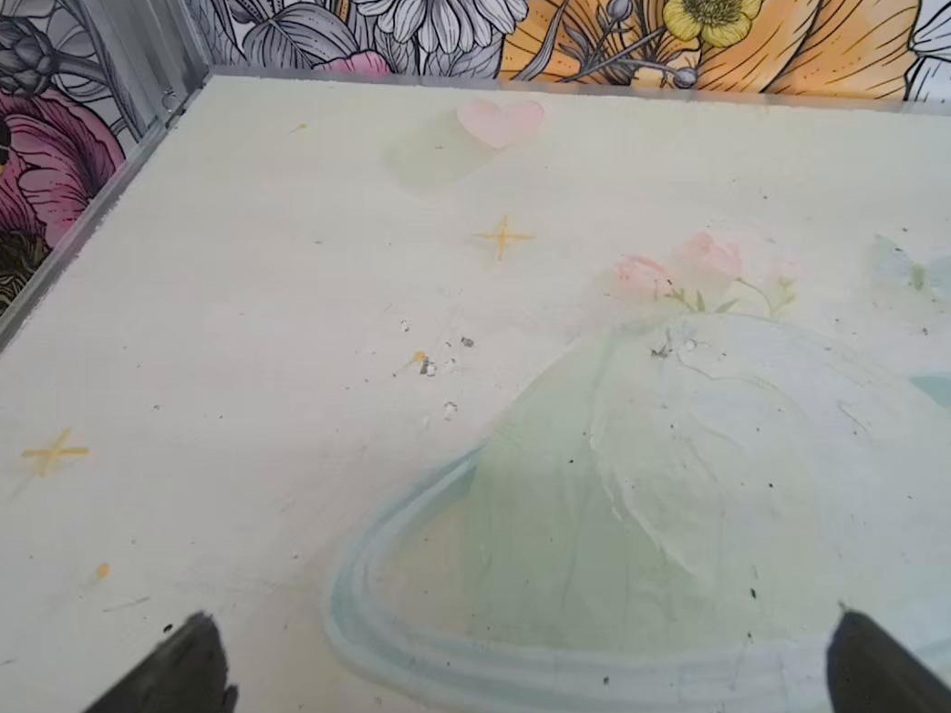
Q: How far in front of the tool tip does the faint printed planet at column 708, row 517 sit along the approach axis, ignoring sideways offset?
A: 10.3 cm
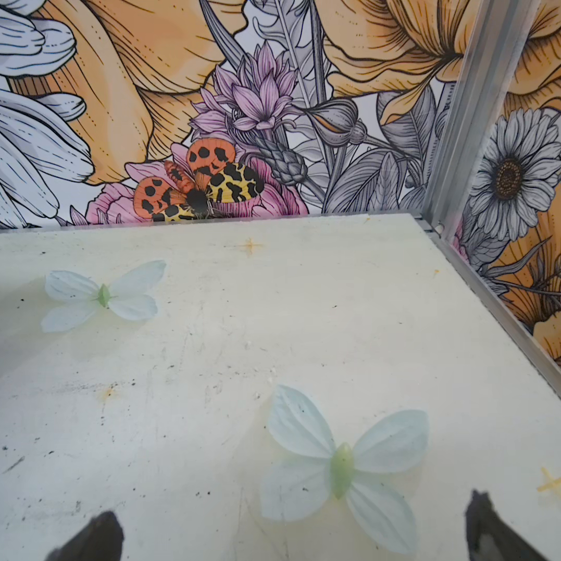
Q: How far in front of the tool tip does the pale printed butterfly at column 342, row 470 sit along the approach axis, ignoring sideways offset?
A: 8.3 cm
